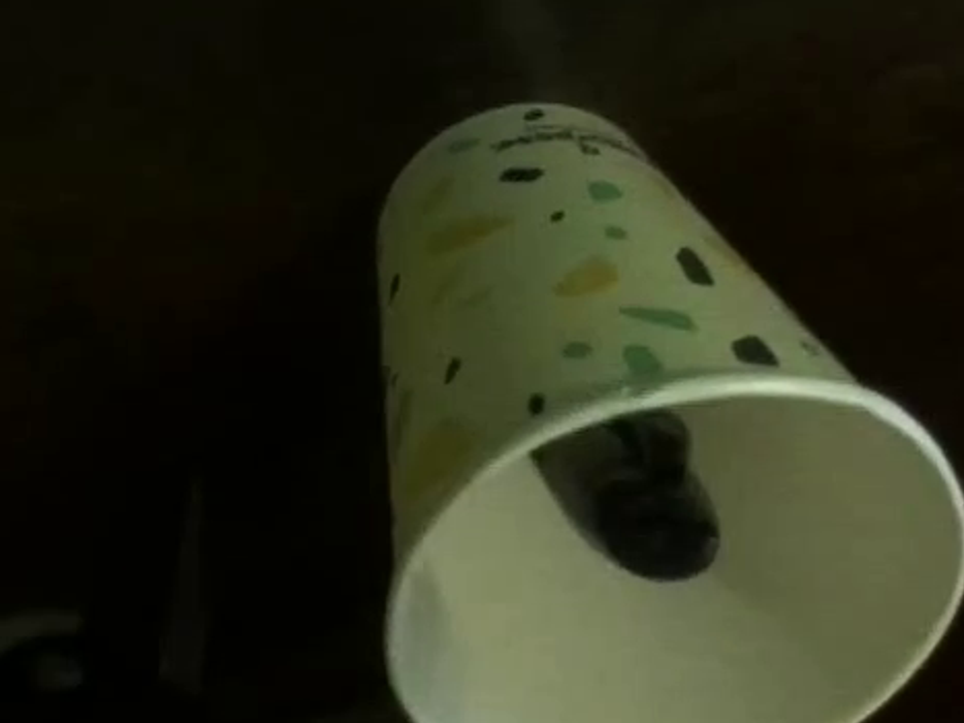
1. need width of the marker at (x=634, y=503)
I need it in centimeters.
about 1.6 cm
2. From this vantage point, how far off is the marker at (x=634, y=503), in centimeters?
about 19.3 cm
